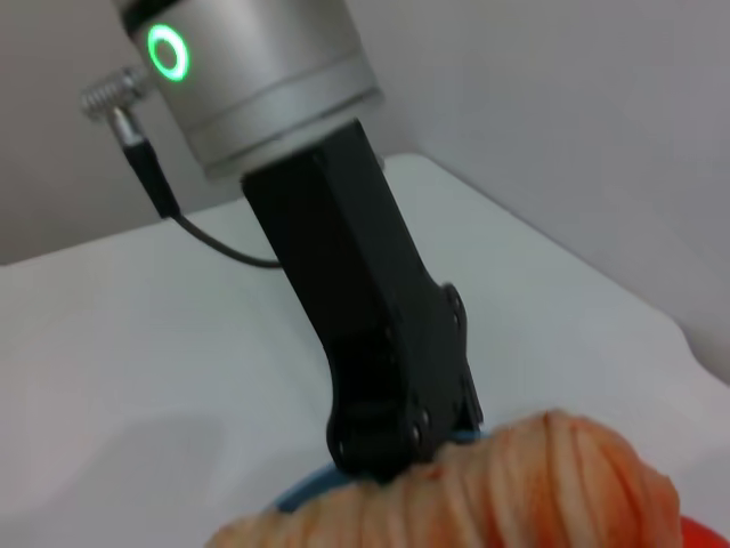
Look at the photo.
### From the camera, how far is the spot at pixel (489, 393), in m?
The spot at pixel (489, 393) sits about 0.467 metres away.

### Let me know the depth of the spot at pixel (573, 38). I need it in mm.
I'd say 509 millimetres.

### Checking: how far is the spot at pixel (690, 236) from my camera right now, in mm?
Roughly 474 millimetres from the viewpoint.

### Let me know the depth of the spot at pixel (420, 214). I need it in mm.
Roughly 674 millimetres.

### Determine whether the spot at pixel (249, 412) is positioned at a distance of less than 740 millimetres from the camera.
Yep.

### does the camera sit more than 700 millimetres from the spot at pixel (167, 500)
Nope.

